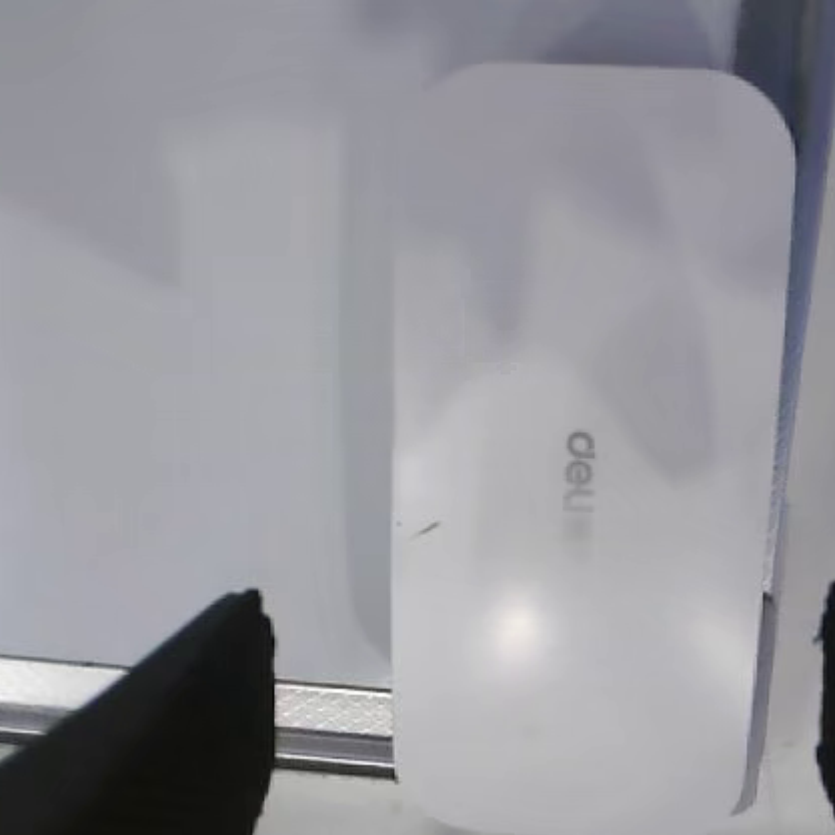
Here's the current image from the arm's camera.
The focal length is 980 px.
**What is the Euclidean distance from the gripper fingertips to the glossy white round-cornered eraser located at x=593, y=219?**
approx. 0.070 meters

